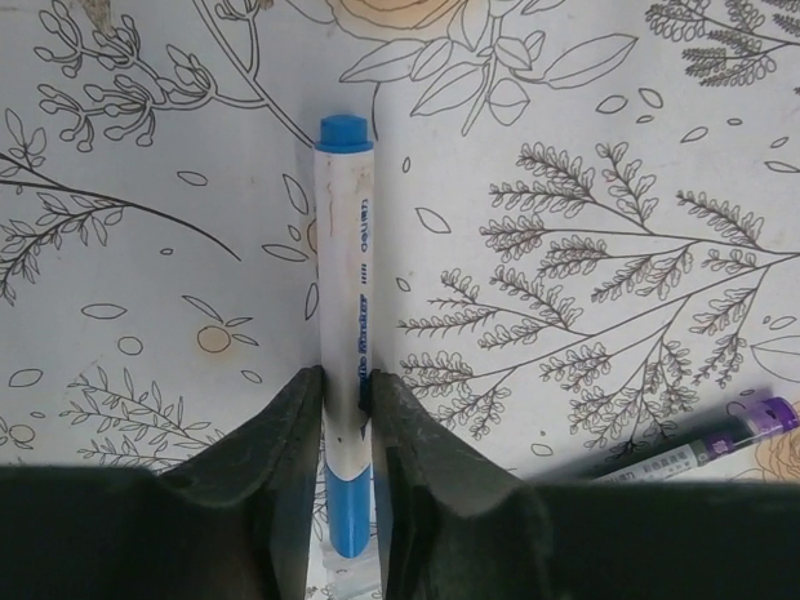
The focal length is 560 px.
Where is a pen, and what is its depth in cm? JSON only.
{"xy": [343, 149], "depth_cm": 11.7}
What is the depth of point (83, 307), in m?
0.142
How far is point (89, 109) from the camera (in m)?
0.123
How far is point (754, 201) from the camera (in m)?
0.133
